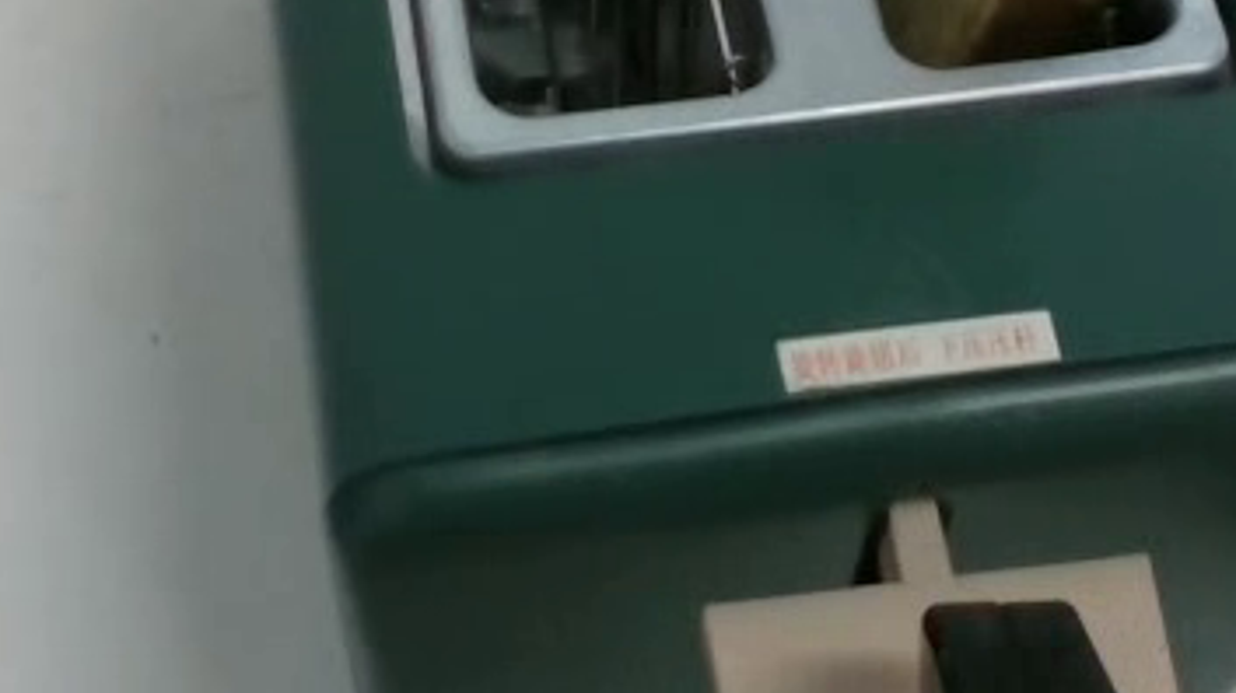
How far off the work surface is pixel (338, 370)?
156 mm
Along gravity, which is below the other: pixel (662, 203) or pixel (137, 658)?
pixel (137, 658)
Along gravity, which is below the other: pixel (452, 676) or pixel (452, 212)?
pixel (452, 676)
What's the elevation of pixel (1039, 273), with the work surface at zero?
161 mm
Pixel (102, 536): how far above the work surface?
0 mm
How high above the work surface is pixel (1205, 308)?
161 mm
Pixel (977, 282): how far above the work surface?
161 mm
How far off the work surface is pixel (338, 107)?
158 mm
